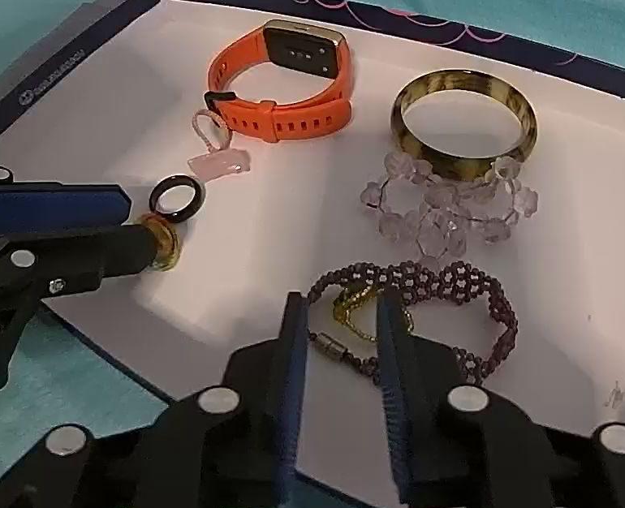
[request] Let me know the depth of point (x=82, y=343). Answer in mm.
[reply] 165 millimeters or so.
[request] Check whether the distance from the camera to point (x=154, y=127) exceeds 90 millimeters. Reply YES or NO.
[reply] YES
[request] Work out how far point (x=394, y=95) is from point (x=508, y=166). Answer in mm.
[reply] The distance is about 66 millimeters.
